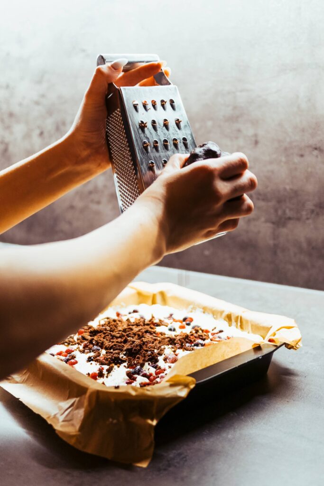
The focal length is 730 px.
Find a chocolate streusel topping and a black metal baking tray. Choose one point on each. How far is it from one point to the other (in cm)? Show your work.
Chocolate streusel topping: at (134, 341), depth ~ 96.0 cm
Black metal baking tray: at (229, 373), depth ~ 86.1 cm
Gap in the image plane ~ 11.9 cm
Depth gap = 96.0 - 86.1 = 9.9 cm
Distance = sqrt(gap in the image plane**2 + depth gap**2) = sqrt(11.9**2 + 9.9**2) = 15.5 cm
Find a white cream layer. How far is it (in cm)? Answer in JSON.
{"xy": [156, 315], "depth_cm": 109.0}
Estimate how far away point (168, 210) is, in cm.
74.4
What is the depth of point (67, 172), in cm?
99.9
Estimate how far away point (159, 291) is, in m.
1.168
